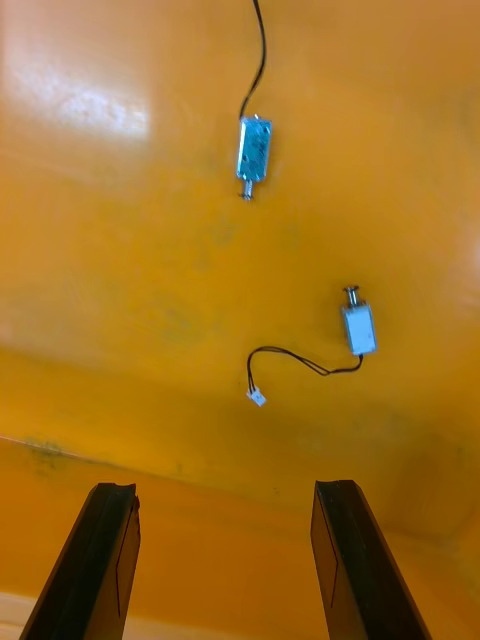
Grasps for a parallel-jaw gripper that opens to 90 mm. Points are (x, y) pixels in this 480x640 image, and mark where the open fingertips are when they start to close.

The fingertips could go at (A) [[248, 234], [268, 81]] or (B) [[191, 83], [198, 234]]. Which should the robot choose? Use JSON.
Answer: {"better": "A", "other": "misses"}

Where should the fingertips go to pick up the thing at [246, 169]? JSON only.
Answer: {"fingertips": [[210, 159], [294, 163]]}

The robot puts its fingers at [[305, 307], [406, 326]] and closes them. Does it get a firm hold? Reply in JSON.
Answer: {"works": true}

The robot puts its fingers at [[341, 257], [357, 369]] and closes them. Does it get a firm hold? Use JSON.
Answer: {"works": true}

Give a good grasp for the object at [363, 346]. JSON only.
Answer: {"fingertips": [[314, 324], [391, 307]]}

